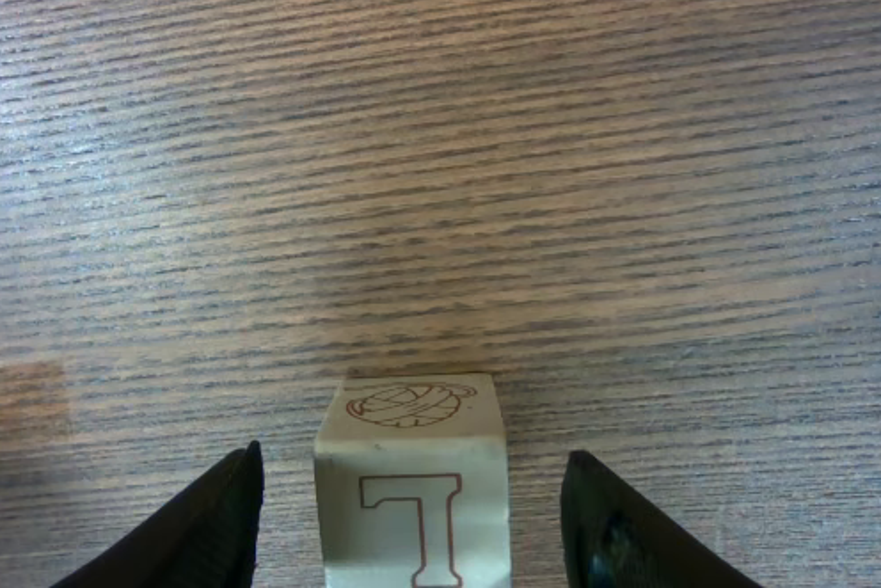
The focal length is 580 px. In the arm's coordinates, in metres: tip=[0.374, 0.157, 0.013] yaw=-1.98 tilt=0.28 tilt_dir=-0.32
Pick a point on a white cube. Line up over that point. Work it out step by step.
White cube: at (411, 448)
Where the gripper would land: (410, 478)
Offset right in the image ~ 0.000 m
Offset up in the image ~ 0.010 m
Image right, in the arm's axes = (cos(yaw), sin(yaw)) = (cos(-1.98), sin(-1.98)) = (-0.398, -0.917)
Image up, in the arm's axes = (-sin(yaw), cos(yaw)) = (0.917, -0.398)
Move = offset right * image right + offset up * image up = 0.000 * (-0.398, -0.917) + 0.010 * (0.917, -0.398) = (0.009, -0.004) m
New position = tip + move = (0.374, 0.157) + (0.009, -0.004) = (0.383, 0.153) m
Distance to move = sqrt(0.009**2 + (-0.004)**2) = 0.010 m
Lined up to begin with (within 0.02 m)? 0.010 < 0.02, so yes
